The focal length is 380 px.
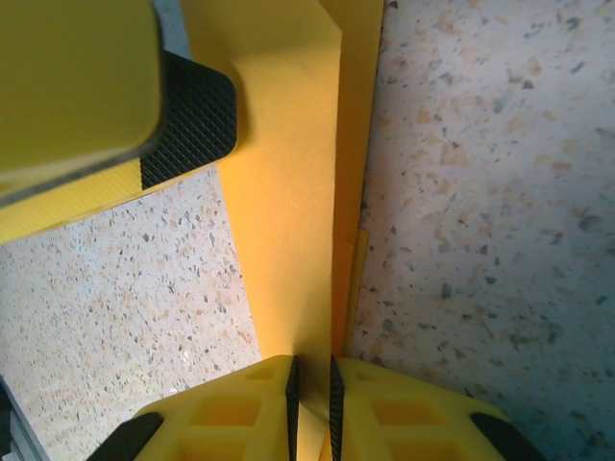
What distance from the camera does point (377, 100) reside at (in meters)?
0.082

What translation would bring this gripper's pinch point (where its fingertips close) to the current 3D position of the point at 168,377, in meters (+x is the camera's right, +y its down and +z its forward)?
(-0.056, 0.022, 0.053)

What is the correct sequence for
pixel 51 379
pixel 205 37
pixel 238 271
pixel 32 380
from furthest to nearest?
pixel 32 380 → pixel 51 379 → pixel 238 271 → pixel 205 37

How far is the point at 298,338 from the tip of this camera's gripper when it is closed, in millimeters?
14

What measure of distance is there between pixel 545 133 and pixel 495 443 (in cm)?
5.0

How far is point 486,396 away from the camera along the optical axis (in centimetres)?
7.3

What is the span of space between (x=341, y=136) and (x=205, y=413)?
0.058m

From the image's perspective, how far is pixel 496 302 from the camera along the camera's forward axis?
0.231 feet

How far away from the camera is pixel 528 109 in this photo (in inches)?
2.54

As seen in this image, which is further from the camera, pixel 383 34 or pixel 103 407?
pixel 103 407

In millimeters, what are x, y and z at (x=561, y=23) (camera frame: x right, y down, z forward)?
(41, -34, 61)

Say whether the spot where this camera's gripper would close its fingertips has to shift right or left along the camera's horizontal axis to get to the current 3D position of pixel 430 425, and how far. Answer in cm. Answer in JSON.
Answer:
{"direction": "right", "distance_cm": 1.8}

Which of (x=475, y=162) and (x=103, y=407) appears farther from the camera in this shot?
(x=103, y=407)

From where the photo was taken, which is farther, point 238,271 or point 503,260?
point 238,271

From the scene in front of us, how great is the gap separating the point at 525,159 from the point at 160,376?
0.147 meters

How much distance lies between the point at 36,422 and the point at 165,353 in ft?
0.662

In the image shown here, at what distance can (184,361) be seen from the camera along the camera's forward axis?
13.8 centimetres

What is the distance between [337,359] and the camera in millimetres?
85

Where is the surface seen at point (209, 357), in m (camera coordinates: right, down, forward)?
(-0.034, 0.042, 0.128)

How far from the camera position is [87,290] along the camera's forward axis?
0.188 metres

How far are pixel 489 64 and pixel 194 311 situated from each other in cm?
11.3

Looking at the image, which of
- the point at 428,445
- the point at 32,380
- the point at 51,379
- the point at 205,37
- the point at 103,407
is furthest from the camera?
the point at 32,380

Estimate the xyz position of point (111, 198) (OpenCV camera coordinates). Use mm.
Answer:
(-41, -7, 77)

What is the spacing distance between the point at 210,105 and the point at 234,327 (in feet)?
0.233

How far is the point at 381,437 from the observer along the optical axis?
56 mm

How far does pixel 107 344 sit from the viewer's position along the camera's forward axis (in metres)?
0.179

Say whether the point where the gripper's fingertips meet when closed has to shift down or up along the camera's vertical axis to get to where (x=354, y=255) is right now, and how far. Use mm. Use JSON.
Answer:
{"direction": "up", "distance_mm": 30}
